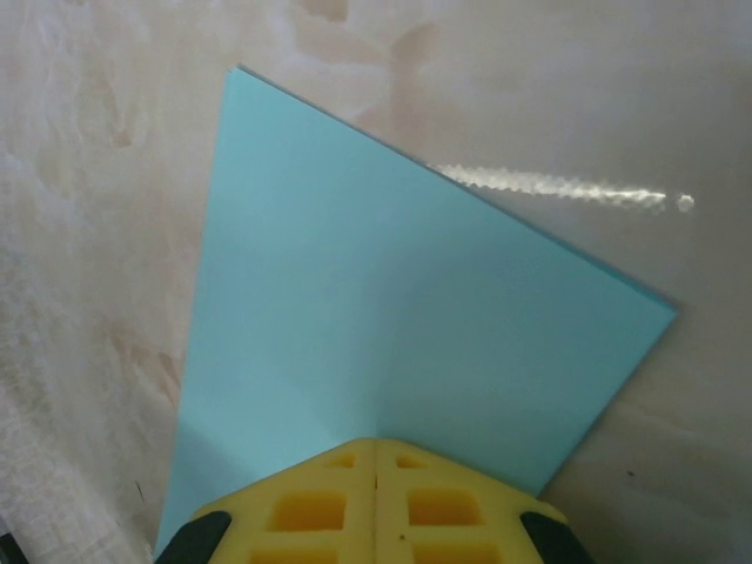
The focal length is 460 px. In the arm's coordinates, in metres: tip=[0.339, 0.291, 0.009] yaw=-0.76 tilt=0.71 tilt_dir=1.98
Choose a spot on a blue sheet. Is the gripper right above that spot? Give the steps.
Blue sheet: at (388, 317)
Going straight down, the gripper lands at: (382, 459)
Offset right in the image ≈ 0.003 m
Offset up in the image ≈ 0.030 m
Image right, in the arm's axes = (cos(yaw), sin(yaw)) = (cos(-0.76), sin(-0.76)) = (0.725, -0.689)
Image up, in the arm's axes = (-sin(yaw), cos(yaw)) = (0.689, 0.725)
Move = offset right · image right + offset up · image up = 0.003 · (0.725, -0.689) + 0.030 · (0.689, 0.725) = (0.023, 0.020) m
Target = tip + move = (0.339, 0.291) + (0.023, 0.020) = (0.362, 0.311) m
Distance to move = √(0.023² + 0.020²) = 0.030 m
Lined up (within 0.02 m)? 0.030 ≥ 0.02, so no
